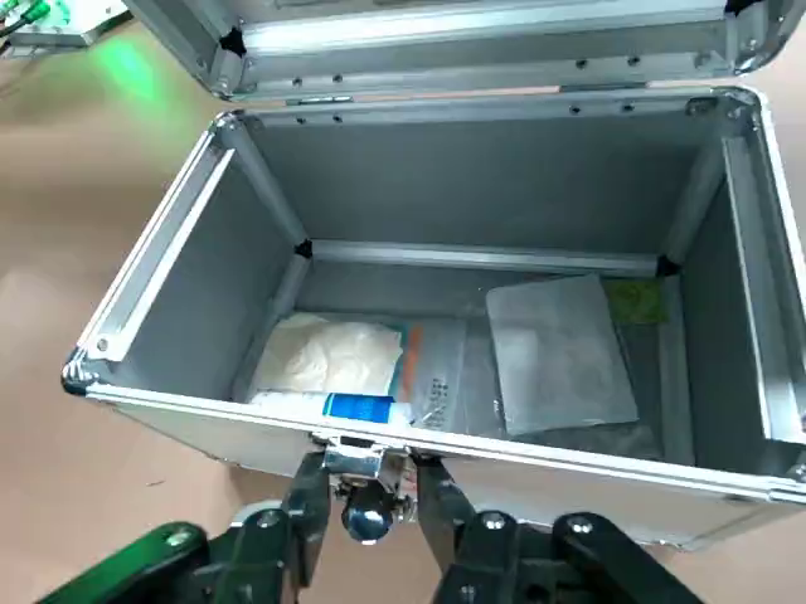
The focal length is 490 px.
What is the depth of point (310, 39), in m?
0.239
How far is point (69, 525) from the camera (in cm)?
28.4
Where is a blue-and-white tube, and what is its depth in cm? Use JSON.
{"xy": [359, 407], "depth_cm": 24.6}
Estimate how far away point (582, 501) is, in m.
0.162
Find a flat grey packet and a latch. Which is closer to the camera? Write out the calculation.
Flat grey packet: pixel (561, 359), depth ≈ 26.4 cm
Latch: pixel (369, 468), depth ≈ 14.5 cm
Depths: 14.5 < 26.4
Closer to the camera: latch
